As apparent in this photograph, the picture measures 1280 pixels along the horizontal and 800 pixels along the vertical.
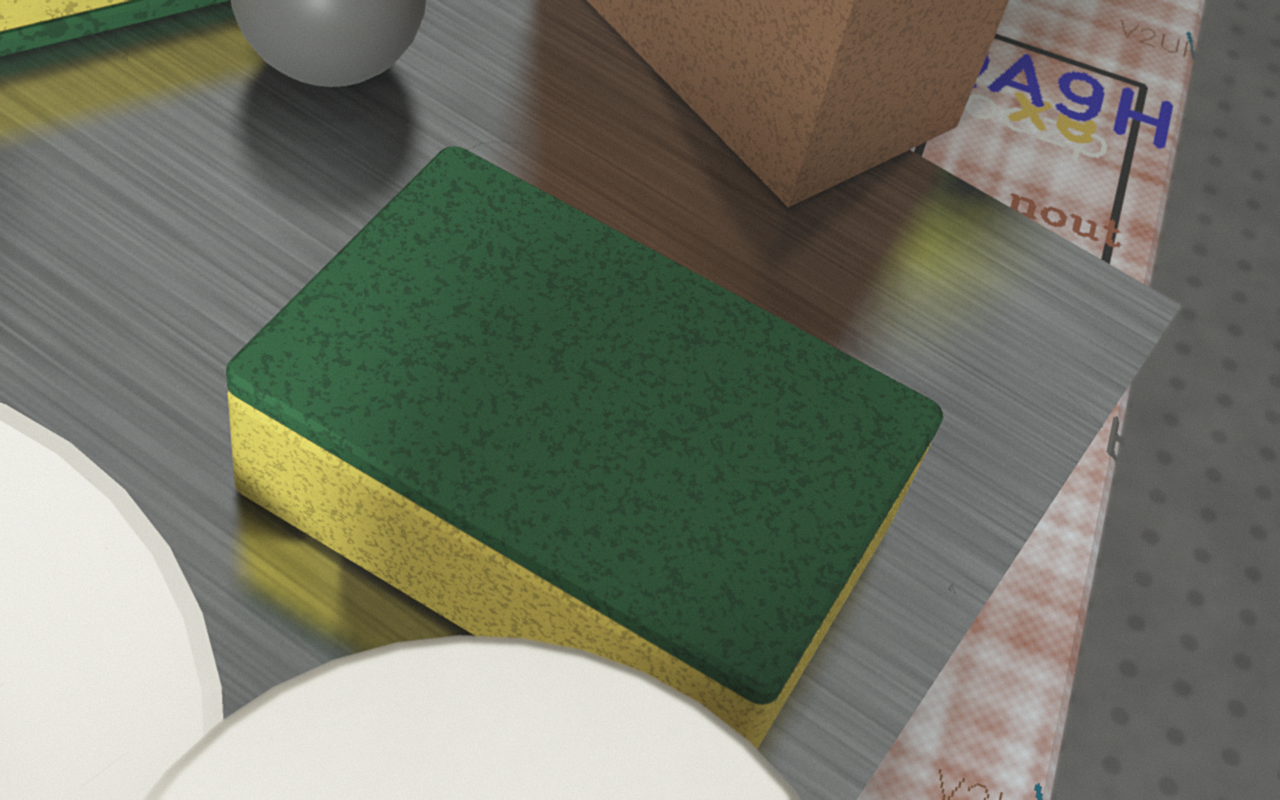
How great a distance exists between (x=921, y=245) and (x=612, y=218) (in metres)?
0.070

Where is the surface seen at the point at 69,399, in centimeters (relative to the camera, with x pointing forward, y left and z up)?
(32.4, 10.9, 0.0)

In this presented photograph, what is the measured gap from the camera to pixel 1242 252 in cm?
157.5

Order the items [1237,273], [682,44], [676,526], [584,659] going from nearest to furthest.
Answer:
[584,659], [676,526], [682,44], [1237,273]

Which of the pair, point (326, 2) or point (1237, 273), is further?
point (1237, 273)

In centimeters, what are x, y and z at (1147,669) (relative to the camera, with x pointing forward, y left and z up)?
(128.6, -38.6, -20.5)

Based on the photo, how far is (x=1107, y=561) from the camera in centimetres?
134.1

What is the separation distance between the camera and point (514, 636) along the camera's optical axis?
0.973ft

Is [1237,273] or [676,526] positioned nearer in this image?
[676,526]

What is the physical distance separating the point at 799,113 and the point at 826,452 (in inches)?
3.87

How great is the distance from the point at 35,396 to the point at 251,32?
9.3 cm

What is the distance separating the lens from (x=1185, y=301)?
1.526 meters

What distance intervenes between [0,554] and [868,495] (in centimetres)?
14.7

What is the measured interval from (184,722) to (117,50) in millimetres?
183

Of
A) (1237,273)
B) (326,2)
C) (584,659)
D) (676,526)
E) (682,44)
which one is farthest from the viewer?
(1237,273)

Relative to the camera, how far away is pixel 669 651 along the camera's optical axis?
0.894ft

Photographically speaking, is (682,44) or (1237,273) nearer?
(682,44)

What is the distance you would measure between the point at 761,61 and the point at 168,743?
0.193 meters

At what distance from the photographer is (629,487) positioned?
0.285m

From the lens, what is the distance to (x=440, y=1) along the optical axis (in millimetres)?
407

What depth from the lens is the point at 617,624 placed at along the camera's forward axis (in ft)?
0.910

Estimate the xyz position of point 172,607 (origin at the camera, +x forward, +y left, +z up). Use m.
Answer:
(0.266, 0.074, -0.033)

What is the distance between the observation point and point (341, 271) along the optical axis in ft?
0.997
